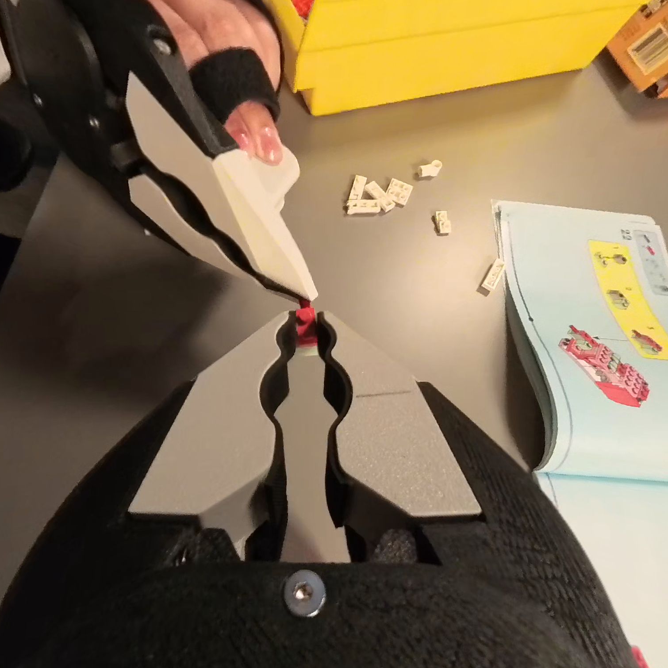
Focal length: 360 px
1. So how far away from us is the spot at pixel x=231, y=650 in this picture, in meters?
The spot at pixel x=231, y=650 sits about 0.042 m away.
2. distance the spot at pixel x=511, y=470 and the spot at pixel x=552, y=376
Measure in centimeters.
About 15.3 cm apart.
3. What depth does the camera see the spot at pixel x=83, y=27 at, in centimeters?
It's roughly 12.0 cm from the lens.
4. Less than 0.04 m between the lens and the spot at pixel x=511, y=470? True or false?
False
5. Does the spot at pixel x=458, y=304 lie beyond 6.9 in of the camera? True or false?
True
